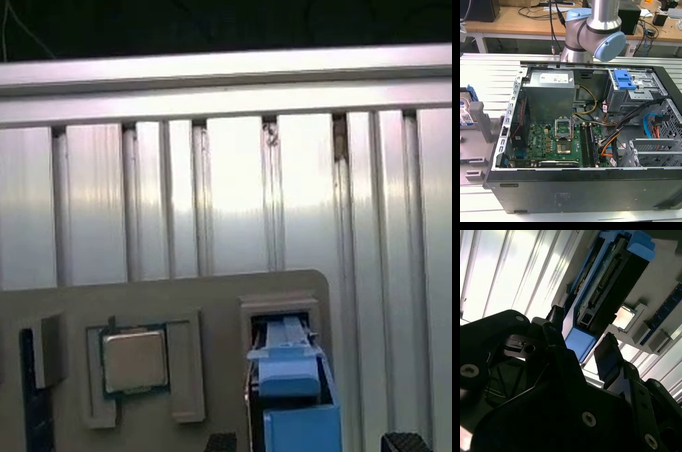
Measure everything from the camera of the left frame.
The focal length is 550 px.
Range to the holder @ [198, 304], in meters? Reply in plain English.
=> The camera is separated from the holder @ [198, 304] by 0.297 m.
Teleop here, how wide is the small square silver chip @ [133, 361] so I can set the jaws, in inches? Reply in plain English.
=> From the image, the width of the small square silver chip @ [133, 361] is estimated at 1.3 in.
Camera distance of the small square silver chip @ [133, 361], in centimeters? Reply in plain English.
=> The distance between the lens and the small square silver chip @ [133, 361] is 28.7 cm.
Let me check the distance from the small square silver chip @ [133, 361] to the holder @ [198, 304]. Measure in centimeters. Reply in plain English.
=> distance from the small square silver chip @ [133, 361] to the holder @ [198, 304] is roughly 4.5 cm
